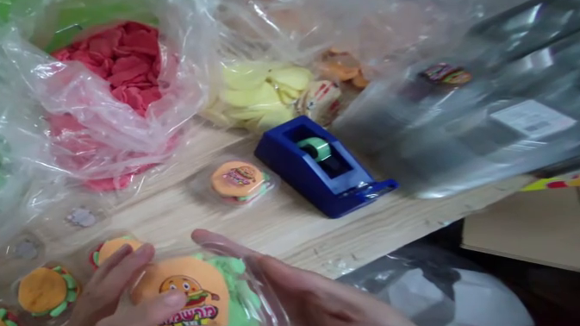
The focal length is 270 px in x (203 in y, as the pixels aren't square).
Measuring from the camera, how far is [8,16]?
0.229 m

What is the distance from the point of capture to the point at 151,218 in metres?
0.316

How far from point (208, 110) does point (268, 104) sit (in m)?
0.076

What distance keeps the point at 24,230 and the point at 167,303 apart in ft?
0.974

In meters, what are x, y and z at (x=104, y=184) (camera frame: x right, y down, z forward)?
(-0.232, 0.031, 0.308)

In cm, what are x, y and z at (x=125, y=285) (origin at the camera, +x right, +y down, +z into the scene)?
(-7.9, 8.8, 11.9)

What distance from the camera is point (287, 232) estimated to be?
1.173 ft

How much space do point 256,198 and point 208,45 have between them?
0.240 metres

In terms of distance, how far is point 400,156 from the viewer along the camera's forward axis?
41.3 centimetres

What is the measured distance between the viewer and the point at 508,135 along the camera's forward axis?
35.3cm

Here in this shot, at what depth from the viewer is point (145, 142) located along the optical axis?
0.816 ft

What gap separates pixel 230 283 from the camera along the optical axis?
14.6 centimetres

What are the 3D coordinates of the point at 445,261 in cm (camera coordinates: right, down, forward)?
(35.6, 33.7, 91.6)

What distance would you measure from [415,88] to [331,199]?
0.166 m

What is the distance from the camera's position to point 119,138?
241 millimetres

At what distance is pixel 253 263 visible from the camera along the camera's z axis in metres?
0.158

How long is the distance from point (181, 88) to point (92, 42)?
0.258 m

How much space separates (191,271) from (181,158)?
272 mm
